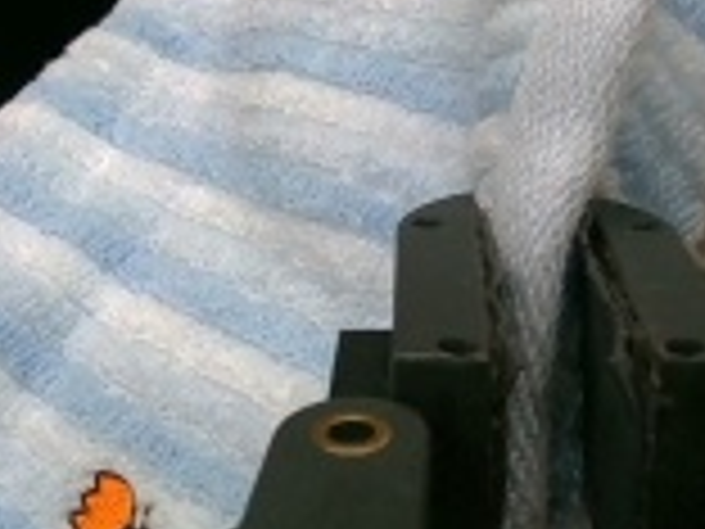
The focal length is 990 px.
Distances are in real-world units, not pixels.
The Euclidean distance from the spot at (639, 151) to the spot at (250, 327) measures 5.7 centimetres.
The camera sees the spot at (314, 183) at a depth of 14.4 centimetres.
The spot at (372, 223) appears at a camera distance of 13.5 centimetres.
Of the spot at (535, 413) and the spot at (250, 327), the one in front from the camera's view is the spot at (535, 413).
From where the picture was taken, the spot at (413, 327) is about 8.1 centimetres away.
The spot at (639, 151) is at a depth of 12.8 centimetres.
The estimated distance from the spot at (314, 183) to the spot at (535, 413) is 6.1 centimetres.
